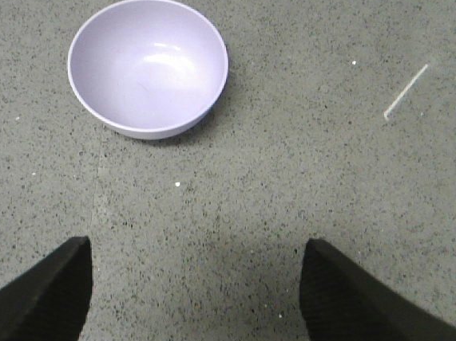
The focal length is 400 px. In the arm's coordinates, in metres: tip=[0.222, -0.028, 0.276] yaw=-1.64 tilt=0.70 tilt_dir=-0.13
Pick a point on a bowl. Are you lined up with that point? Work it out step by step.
Bowl: at (148, 60)
Going straight down, the gripper lands at: (180, 289)
Gap right in the picture ~ -0.038 m
Gap up in the picture ~ 0.212 m
Picture right, in the arm's axes = (cos(yaw), sin(yaw)) = (cos(-1.64), sin(-1.64)) = (-0.069, -0.998)
Picture up, in the arm's axes = (-sin(yaw), cos(yaw)) = (0.998, -0.069)
Move = gap right * picture right + gap up * picture up = -0.038 * (-0.069, -0.998) + 0.212 * (0.998, -0.069) = (0.214, 0.023) m
Goal = tip + move = (0.222, -0.028) + (0.214, 0.023) = (0.436, -0.005) m
Distance to move = sqrt(0.214**2 + 0.023**2) = 0.215 m
Lined up (within 0.02 m)? 0.215 >= 0.02, so no
